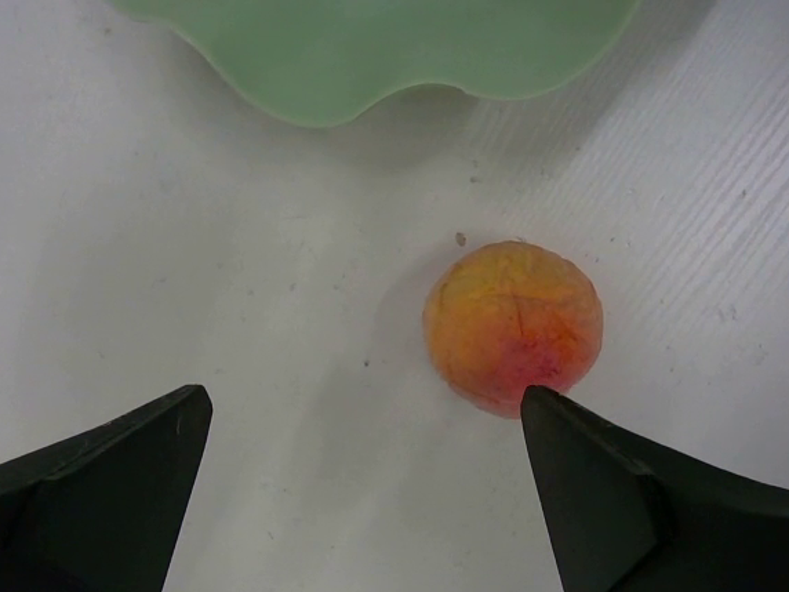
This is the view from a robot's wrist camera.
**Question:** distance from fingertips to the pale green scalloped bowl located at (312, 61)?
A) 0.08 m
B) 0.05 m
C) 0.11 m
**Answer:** C

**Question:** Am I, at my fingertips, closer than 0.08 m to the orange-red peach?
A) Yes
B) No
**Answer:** A

